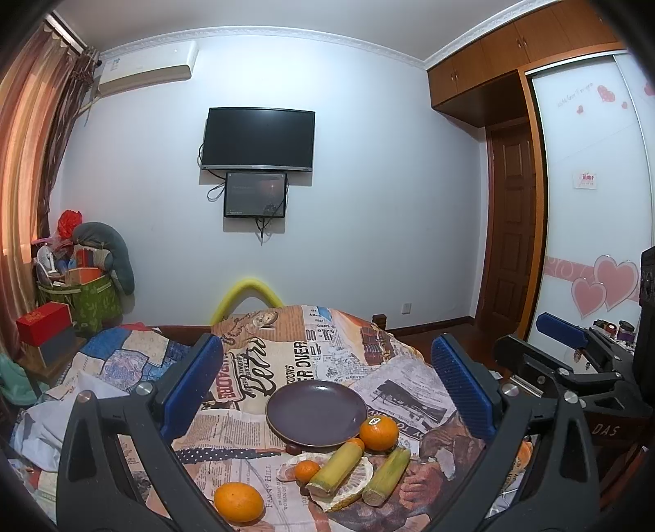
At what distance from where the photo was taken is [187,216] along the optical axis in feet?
4.791

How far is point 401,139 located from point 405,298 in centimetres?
131.9

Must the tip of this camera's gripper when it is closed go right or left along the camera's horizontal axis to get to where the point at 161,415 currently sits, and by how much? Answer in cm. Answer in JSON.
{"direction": "left", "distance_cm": 5.4}

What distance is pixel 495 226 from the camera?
78.39 inches

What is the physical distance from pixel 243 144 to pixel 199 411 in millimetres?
1505

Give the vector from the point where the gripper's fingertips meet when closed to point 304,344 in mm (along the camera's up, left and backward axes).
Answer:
(-212, 73, -615)

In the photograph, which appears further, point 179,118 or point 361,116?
point 361,116

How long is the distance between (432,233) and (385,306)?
74.5 cm

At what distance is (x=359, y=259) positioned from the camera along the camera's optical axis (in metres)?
1.858

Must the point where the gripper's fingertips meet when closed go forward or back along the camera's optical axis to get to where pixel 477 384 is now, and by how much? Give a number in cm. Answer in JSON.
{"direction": "back", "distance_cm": 5.8}

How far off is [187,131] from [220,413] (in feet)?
5.604

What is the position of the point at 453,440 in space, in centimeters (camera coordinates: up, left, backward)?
(-33.5, -23.7, -34.4)

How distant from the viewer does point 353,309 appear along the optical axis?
1.926 m

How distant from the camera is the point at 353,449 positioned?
0.299 metres

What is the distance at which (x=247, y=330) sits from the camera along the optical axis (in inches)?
31.77

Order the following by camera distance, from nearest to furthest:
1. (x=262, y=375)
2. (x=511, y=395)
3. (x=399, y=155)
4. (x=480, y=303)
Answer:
(x=511, y=395) < (x=262, y=375) < (x=399, y=155) < (x=480, y=303)

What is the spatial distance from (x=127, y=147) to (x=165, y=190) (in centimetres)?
50.7

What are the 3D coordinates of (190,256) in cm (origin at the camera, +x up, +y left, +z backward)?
(4.9, 92.5, -150.7)

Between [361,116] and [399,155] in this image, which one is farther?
[399,155]

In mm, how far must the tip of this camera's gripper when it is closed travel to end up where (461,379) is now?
73

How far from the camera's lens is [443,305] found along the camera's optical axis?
2217 millimetres

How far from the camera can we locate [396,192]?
1855 mm

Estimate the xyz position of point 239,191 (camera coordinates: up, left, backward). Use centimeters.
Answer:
(45.3, 55.4, -146.3)

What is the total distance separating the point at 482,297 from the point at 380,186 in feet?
4.978

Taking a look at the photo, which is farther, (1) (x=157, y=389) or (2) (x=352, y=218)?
(2) (x=352, y=218)

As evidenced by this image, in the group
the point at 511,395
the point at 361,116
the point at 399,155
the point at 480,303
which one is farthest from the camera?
the point at 480,303

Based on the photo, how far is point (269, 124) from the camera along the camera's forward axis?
1.440 m
